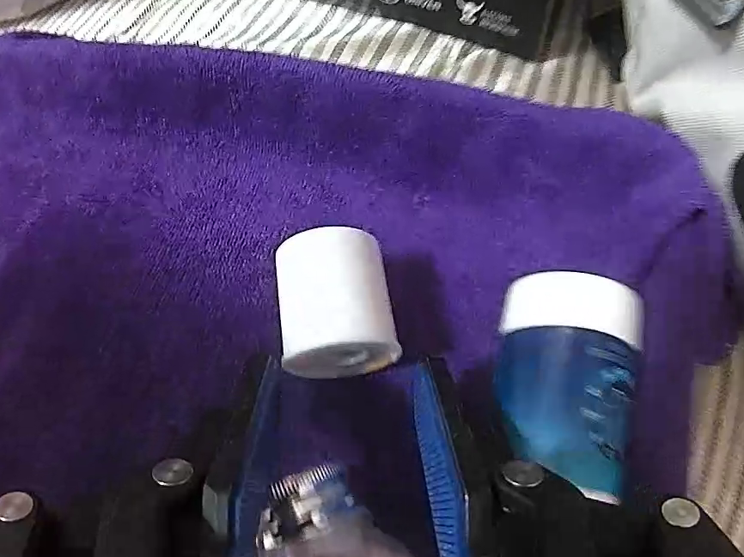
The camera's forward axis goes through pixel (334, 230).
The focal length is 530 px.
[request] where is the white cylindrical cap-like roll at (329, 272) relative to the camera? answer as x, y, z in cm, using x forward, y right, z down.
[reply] [12.2, -0.4, 0.8]
